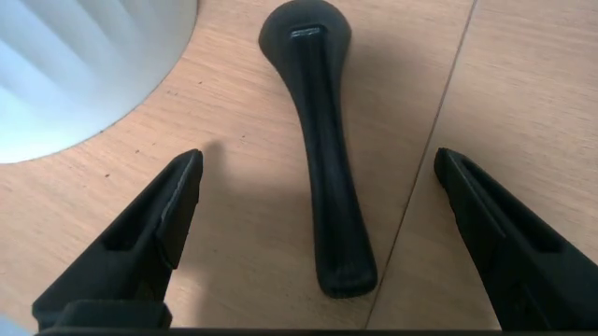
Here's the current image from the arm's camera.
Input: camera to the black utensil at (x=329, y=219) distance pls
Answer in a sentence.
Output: The black utensil at (x=329, y=219) is at a depth of 123 mm.
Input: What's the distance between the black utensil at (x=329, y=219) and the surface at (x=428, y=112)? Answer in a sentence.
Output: The real-world distance between the black utensil at (x=329, y=219) and the surface at (x=428, y=112) is approximately 74 mm.
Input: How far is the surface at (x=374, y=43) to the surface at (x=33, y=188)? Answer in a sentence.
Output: The distance separating the surface at (x=374, y=43) and the surface at (x=33, y=188) is roughly 184 mm.
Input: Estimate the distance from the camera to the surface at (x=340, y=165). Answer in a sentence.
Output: The camera is separated from the surface at (x=340, y=165) by 132 mm.
